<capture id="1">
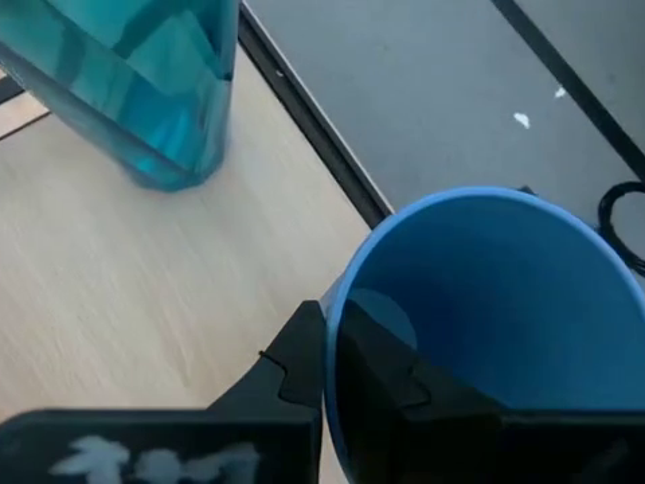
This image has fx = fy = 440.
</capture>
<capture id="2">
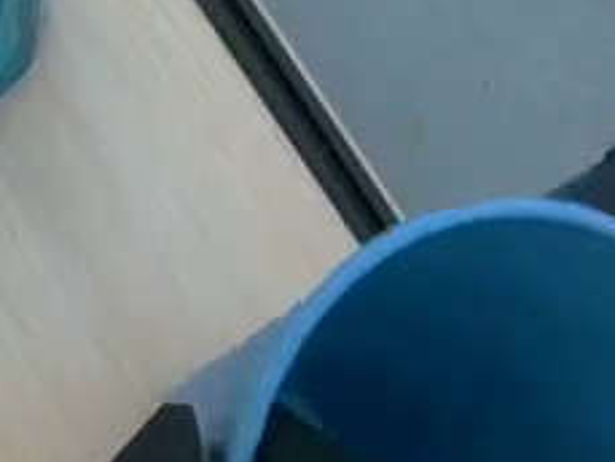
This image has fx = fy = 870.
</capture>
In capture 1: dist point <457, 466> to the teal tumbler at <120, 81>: 4.6 in.
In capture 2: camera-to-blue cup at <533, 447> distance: 5.8 in.
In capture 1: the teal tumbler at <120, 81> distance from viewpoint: 4.4 in.
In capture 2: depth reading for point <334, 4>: 54.6 in.
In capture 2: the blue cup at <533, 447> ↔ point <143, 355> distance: 3.6 in.
